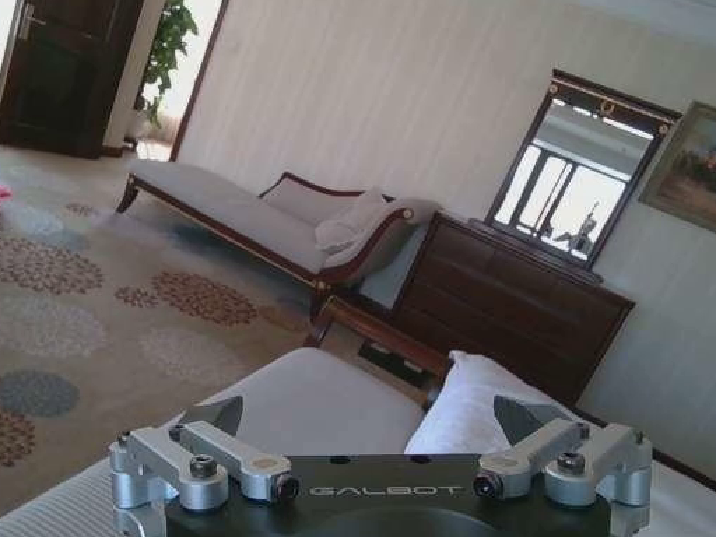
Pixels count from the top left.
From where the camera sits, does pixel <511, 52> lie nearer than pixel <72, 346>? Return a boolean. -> False
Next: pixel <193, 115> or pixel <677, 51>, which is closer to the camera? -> Pixel <677, 51>.
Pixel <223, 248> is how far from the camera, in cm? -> Approximately 372 centimeters.
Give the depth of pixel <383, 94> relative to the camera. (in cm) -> Approximately 368 centimeters.
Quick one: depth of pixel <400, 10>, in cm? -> Approximately 359 centimeters.
